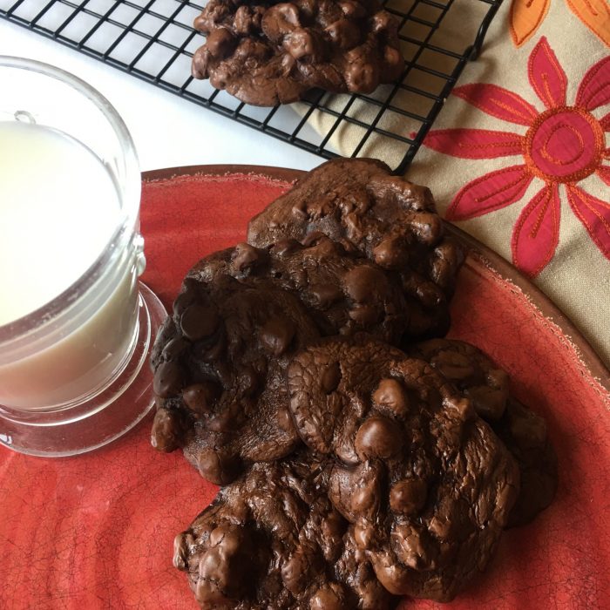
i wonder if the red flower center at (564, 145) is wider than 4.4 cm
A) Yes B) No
B
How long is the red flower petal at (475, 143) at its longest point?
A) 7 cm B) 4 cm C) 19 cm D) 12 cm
B
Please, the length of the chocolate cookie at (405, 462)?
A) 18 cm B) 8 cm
B
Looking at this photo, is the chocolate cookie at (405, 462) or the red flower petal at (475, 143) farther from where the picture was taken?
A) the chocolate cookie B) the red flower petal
B
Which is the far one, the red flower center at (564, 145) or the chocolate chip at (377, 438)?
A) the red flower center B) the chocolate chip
A
